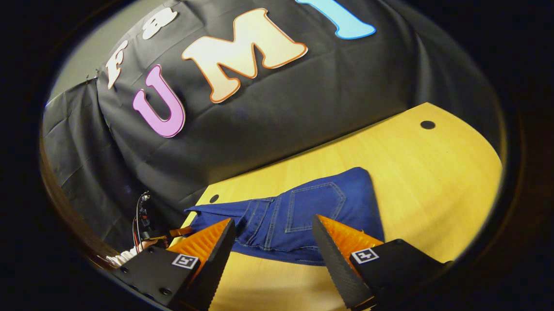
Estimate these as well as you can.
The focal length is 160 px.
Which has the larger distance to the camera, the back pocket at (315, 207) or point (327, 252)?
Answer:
The back pocket at (315, 207), I'd say.
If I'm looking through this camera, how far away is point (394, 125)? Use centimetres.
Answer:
Roughly 43.0 centimeters.
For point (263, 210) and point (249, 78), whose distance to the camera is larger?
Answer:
Point (249, 78) is the more distant one.
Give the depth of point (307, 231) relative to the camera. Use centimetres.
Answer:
It's about 23.8 centimeters away.
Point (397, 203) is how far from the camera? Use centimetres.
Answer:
The camera is 23.1 centimeters from point (397, 203).
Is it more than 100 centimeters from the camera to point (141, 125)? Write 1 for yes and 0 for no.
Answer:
0
